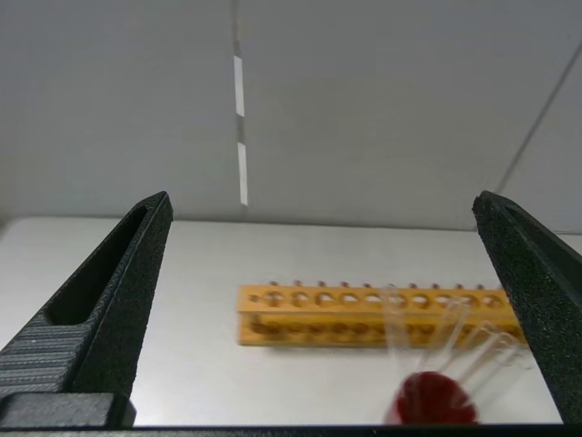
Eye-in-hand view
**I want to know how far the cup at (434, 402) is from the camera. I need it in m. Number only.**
0.413

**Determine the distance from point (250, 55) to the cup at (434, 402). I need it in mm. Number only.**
447

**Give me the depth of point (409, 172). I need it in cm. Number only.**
59.5

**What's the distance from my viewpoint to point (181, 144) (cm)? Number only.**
56.6

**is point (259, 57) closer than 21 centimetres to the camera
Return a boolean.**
False

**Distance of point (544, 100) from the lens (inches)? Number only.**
20.1

